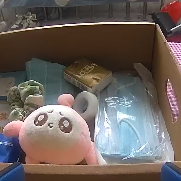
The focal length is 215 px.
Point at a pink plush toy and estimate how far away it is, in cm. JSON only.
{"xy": [55, 135], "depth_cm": 24.9}
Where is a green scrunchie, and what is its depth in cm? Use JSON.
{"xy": [25, 96], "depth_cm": 32.0}
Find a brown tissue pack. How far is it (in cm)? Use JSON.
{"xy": [87, 76], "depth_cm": 34.8}
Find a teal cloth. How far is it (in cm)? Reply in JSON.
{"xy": [49, 78], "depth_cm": 36.9}
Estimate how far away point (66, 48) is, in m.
0.377
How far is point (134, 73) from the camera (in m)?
0.393
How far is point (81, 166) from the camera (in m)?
0.174
